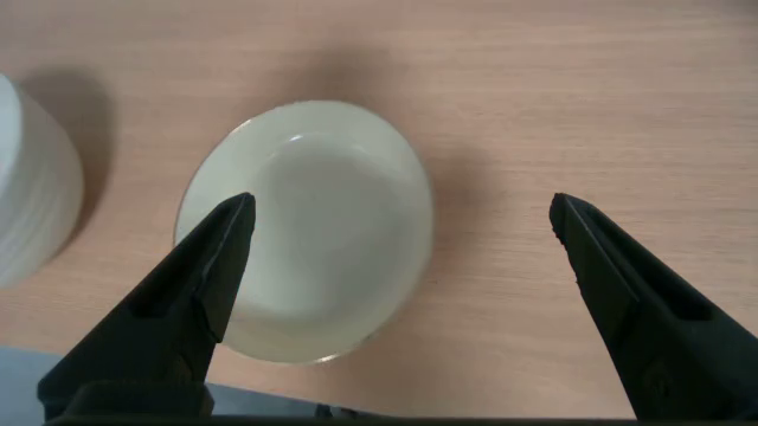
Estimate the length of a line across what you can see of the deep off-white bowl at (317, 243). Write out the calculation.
Physical size ≈ 14.9 cm
Edges: (257, 116), (364, 339)
Apparent size = √((364 - 257)² + (339 - 116)²) = 247 px
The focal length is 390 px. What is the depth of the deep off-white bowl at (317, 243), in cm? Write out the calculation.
Depth = focal length · physical size / apparent size = 390 · 14.9 / 247 = 23.5 cm
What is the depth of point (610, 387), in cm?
18.6
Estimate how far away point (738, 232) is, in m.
0.20
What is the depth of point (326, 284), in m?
0.23
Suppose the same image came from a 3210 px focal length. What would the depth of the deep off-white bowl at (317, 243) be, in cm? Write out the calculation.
Depth = focal length · physical size / apparent size = 3210 · 14.9 / 247 = 193.6 cm
